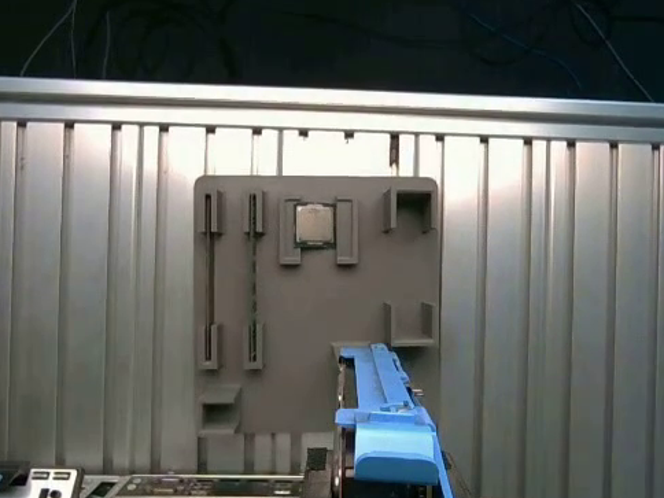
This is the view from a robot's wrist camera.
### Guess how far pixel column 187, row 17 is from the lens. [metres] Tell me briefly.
1.30m from the camera.

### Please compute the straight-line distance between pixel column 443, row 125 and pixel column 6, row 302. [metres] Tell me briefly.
About 0.41m.

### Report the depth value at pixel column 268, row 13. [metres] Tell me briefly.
1.31m, roughly.

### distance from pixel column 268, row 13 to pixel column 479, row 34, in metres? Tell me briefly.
0.51m

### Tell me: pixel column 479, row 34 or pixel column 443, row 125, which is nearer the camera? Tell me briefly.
Pixel column 443, row 125, I think.

